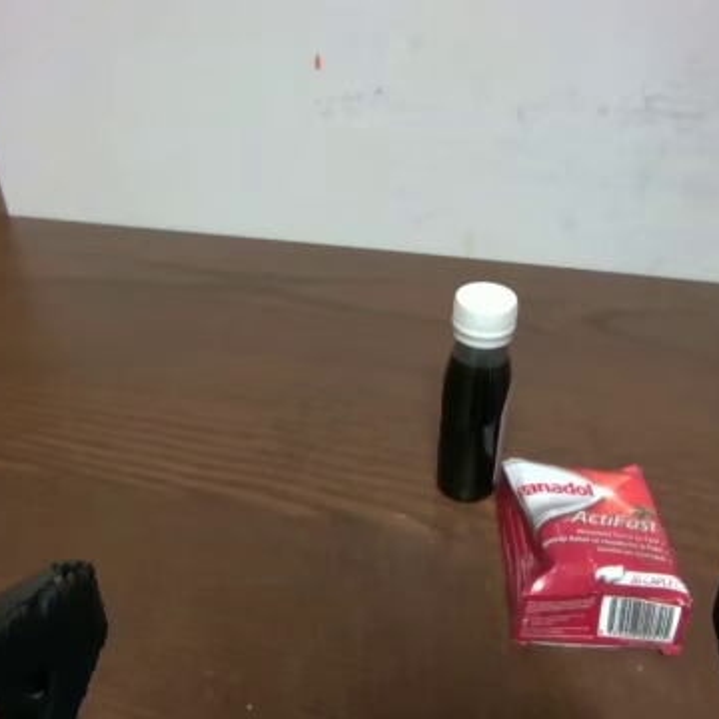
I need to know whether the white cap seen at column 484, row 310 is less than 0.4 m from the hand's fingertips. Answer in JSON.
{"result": true}

